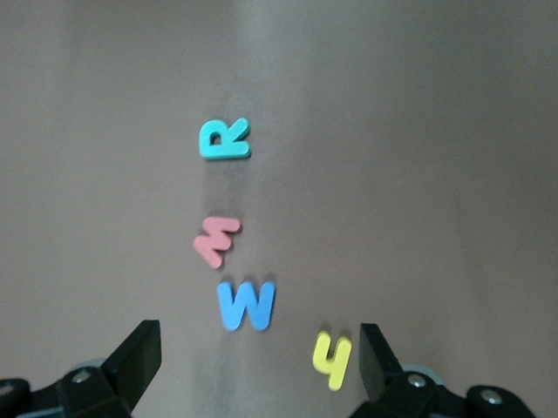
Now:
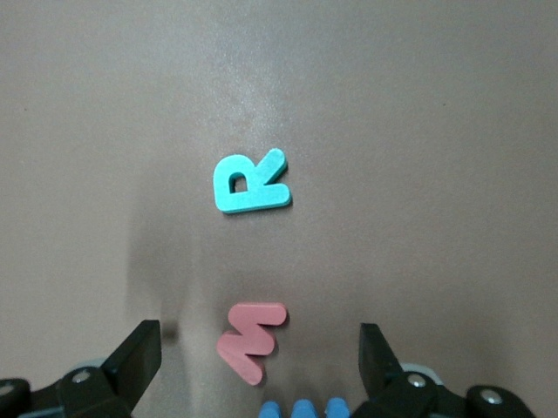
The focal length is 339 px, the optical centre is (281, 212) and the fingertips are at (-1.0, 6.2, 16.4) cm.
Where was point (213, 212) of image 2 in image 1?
[197, 157]
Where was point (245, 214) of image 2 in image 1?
[218, 160]
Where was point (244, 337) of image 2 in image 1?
[212, 238]
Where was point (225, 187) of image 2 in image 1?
[207, 141]
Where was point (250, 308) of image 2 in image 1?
[217, 221]
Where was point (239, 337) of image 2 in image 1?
[208, 238]
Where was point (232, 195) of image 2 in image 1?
[211, 147]
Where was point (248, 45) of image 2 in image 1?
[231, 43]
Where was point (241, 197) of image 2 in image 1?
[216, 148]
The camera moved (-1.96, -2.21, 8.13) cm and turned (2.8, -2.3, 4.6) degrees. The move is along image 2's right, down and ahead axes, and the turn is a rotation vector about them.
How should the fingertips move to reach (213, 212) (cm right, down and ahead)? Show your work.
Match in image 1: (197, 157)
Lens distortion: small
With the camera's turn undone = (197, 157) rotated by (-2.8, 2.3, -4.6) degrees = (208, 181)
Disparity in y = 181 - 212 = -31 px
Pixels from centre = 181 - 212 = -31 px
Depth = (focal length · move down - pixels from centre · move ahead) / disparity = (339 · (-2.21) - (-31) · 8.13) / (-31) = (-749.19 - (-252.03)) / (-31) = -497.16 / (-31) = 16.0 cm
Right of the camera = (x - centre x) · depth / focal length = (213 - 281) · 16.0 / 339 = -3.2 cm
Down from the camera = (y - centre y) · depth / focal length = (212 - 212) · 16.0 / 339 = 0.0 cm
From the fingertips = (right, down, depth) - fingertips = (-3.2, 0.0, 16.0) - (-1.0, 6.2, 16.4) = (-2.2, -6.2, -0.4) cm
Would the fingertips close on that exact spot? no
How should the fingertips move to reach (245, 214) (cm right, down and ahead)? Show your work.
Match in image 1: (218, 160)
Lens distortion: small
With the camera's turn undone = (218, 160) rotated by (-2.8, 2.3, -4.6) degrees = (229, 182)
Disparity in y = 182 - 214 = -32 px
Pixels from centre = 182 - 212 = -30 px
Depth = (focal length · move down - pixels from centre · move ahead) / disparity = (339 · (-2.21) - (-30) · 8.13) / (-32) = (-749.19 - (-243.9)) / (-32) = -505.29 / (-32) = 15.8 cm
Right of the camera = (x - centre x) · depth / focal length = (245 - 281) · 15.8 / 339 = -1.7 cm
Down from the camera = (y - centre y) · depth / focal length = (214 - 212) · 15.8 / 339 = 0.1 cm
From the fingertips = (right, down, depth) - fingertips = (-1.7, 0.1, 15.8) - (-1.0, 6.2, 16.4) = (-0.7, -6.1, -0.6) cm
Would the fingertips close on that exact spot? no
